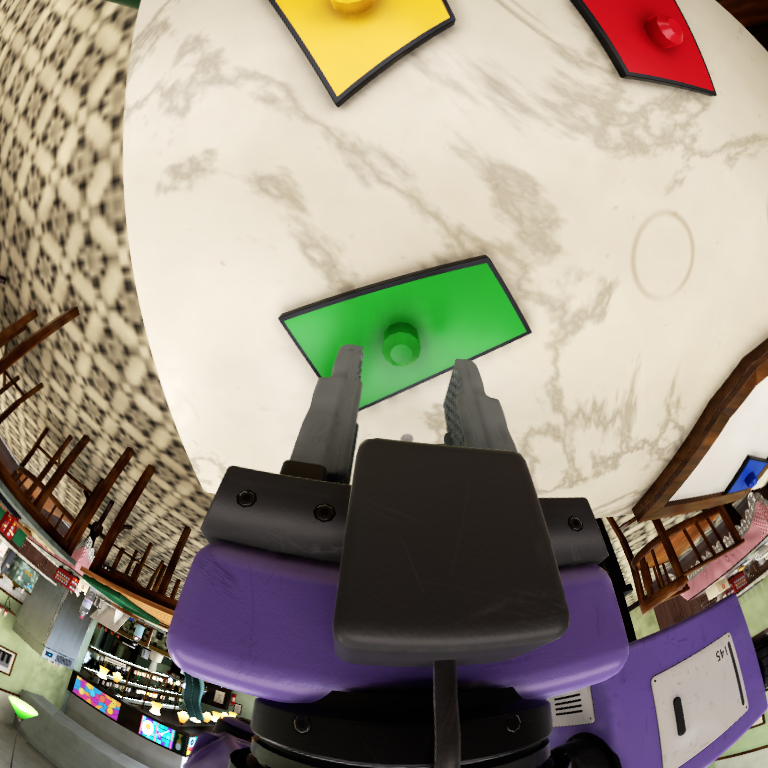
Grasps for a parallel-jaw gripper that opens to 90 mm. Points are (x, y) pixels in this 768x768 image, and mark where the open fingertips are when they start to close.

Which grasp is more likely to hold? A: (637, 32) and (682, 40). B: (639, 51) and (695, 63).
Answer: A

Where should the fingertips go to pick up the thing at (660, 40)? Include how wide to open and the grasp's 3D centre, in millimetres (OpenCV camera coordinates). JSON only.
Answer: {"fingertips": [[630, 29], [687, 41]], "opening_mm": 53, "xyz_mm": [162, -204, 58]}

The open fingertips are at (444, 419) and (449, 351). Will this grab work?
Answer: No

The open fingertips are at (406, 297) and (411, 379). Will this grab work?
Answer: Yes

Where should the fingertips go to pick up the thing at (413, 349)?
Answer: [[363, 340], [438, 342]]

